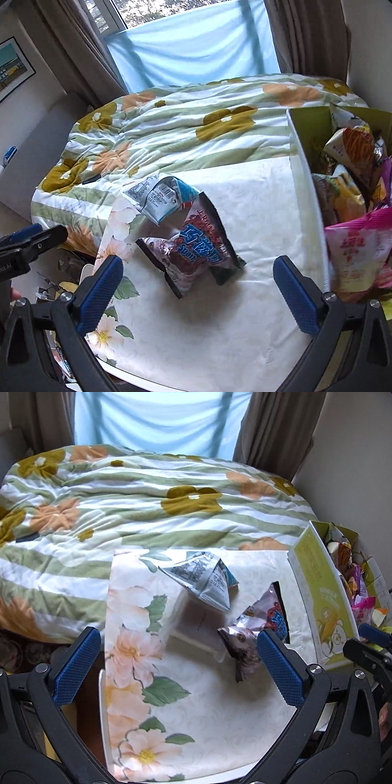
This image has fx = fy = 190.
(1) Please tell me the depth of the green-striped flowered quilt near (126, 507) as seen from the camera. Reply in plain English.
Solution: That's 67 cm.
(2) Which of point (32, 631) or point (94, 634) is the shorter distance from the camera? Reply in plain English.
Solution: Going with point (94, 634).
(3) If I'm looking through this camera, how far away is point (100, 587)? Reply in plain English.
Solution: Close to 51 cm.
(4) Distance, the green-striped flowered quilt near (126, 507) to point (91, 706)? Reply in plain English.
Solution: 97 cm
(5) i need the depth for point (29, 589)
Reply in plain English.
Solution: It's 44 cm away.
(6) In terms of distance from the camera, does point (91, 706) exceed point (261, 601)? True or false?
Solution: true
